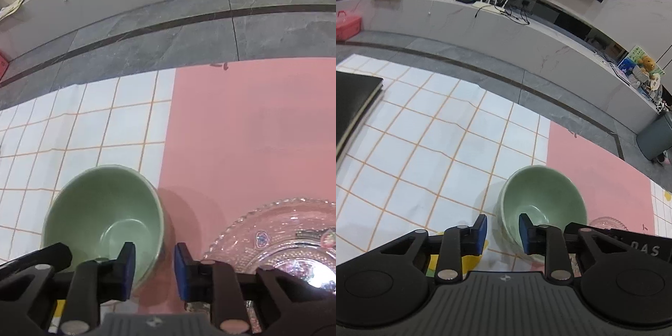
distance the surface at (x=310, y=23) to the pink mat at (x=305, y=129) ... 83 centimeters
d_depth(the surface at (x=214, y=140), the surface at (x=236, y=220)) ... 4 centimeters
the pink mat at (x=305, y=129) distance from viewpoint ... 20 centimeters
depth of the surface at (x=310, y=23) ... 76 centimeters
the surface at (x=127, y=278) / the surface at (x=214, y=140) distance ... 16 centimeters
range delta the surface at (x=127, y=278) minus the surface at (x=33, y=307) ... 3 centimeters
